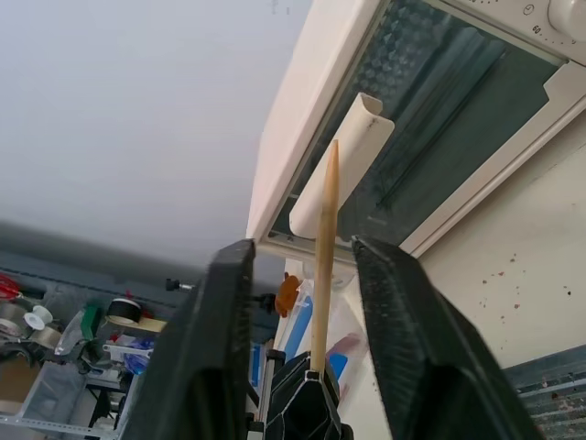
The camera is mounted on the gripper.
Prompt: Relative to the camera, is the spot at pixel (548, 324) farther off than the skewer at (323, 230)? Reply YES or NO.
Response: YES

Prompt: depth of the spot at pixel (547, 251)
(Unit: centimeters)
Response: 26.0 cm

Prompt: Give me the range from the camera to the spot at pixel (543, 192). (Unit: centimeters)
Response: 28.0 cm

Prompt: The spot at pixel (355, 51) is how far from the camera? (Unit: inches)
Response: 9.2 in

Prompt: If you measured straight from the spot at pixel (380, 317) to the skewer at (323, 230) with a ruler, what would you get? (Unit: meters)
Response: 0.050 m

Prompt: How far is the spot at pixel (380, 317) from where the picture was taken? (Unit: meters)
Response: 0.077 m

